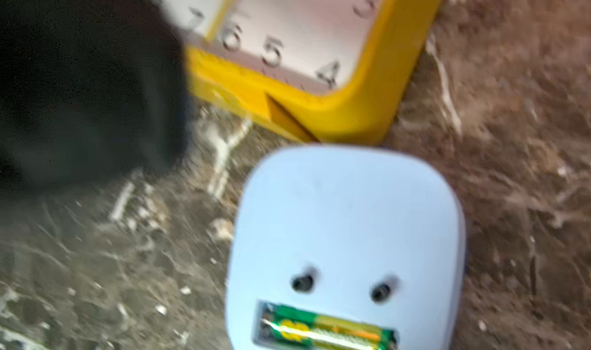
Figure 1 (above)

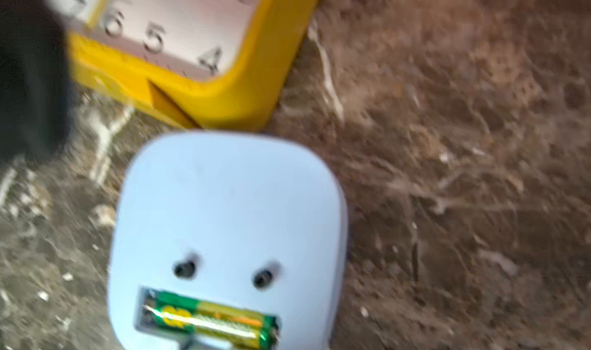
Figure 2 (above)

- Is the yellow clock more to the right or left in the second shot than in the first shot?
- left
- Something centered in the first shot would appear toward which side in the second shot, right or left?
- left
